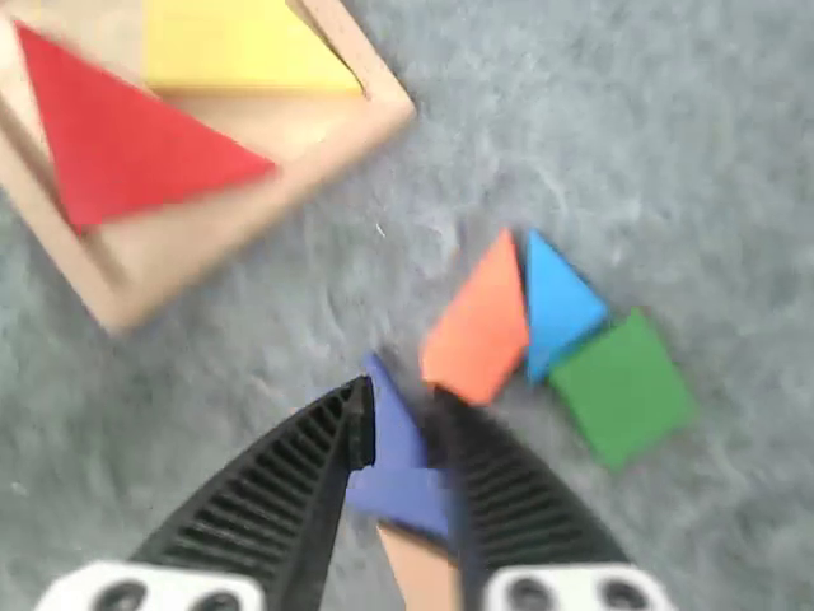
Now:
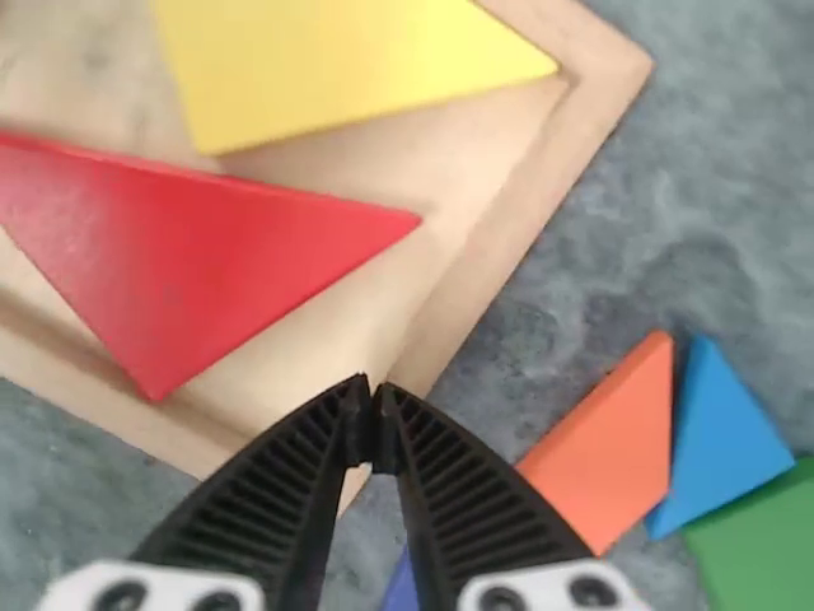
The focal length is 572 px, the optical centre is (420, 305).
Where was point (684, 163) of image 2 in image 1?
[498, 126]
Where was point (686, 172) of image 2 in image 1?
[500, 131]
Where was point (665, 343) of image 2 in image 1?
[504, 233]
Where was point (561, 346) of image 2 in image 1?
[445, 252]
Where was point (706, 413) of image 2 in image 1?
[541, 279]
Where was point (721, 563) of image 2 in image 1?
[577, 392]
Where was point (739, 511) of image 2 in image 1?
[580, 349]
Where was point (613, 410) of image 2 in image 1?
[478, 283]
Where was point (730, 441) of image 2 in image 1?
[562, 297]
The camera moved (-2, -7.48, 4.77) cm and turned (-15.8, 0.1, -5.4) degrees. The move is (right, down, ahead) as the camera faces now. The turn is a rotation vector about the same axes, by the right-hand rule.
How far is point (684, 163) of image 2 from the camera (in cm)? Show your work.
Match in image 1: (498, 126)
Lens distortion: small
With the camera's turn undone = (498, 126) rotated by (15.8, -0.1, 5.4) degrees = (535, -59)
Parallax in y = -59 − 163 = -222 px
Pixels from centre = -59 − 305 = -364 px
Depth = (focal length × move down − pixels from centre × move ahead) / parallax = (572 × (-7.48) − (-364) × 4.77) / (-222) = (-4278.56 − (-1736.28)) / (-222) = -2542.28 / (-222) = 11.5 cm
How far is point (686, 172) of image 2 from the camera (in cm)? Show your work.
Match in image 1: (500, 131)
Lens distortion: small
With the camera's turn undone = (500, 131) rotated by (15.8, -0.1, 5.4) degrees = (536, -52)
Parallax in y = -52 − 172 = -224 px
Pixels from centre = -52 − 305 = -357 px
Depth = (focal length × move down − pixels from centre × move ahead) / parallax = (572 × (-7.48) − (-357) × 4.77) / (-224) = (-4278.56 − (-1702.89)) / (-224) = -2575.67 / (-224) = 11.5 cm
